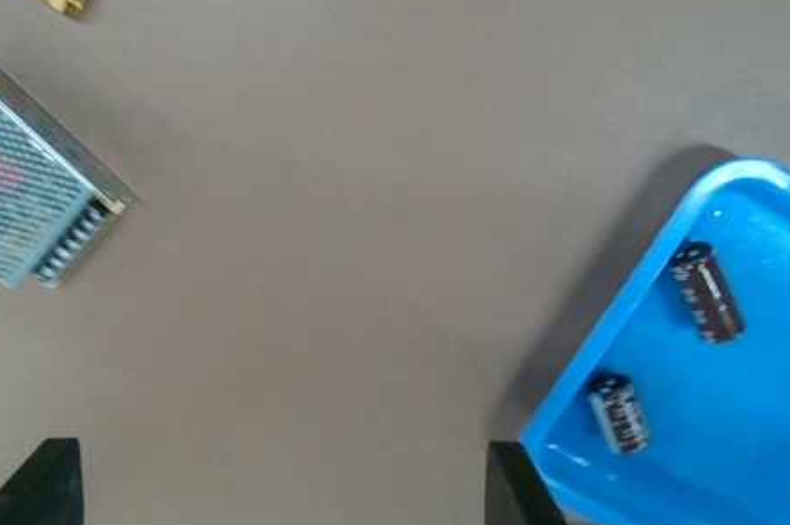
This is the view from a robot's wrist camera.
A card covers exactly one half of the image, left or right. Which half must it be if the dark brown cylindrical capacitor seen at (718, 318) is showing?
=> left
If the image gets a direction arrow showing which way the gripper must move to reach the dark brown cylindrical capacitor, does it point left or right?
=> right
